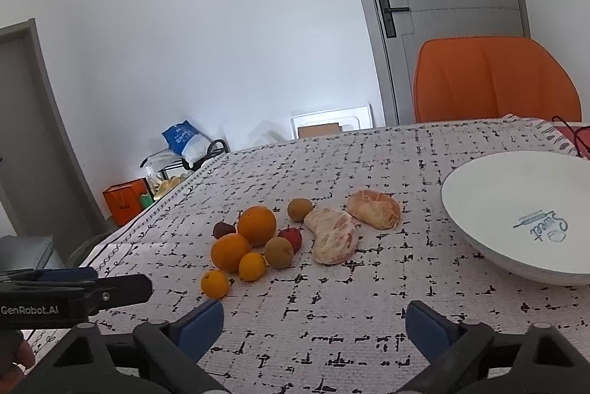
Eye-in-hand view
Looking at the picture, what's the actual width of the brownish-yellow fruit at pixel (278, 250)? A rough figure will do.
~3 centimeters
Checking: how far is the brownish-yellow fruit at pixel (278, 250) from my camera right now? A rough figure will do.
~29 centimeters
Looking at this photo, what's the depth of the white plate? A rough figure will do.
~25 centimeters
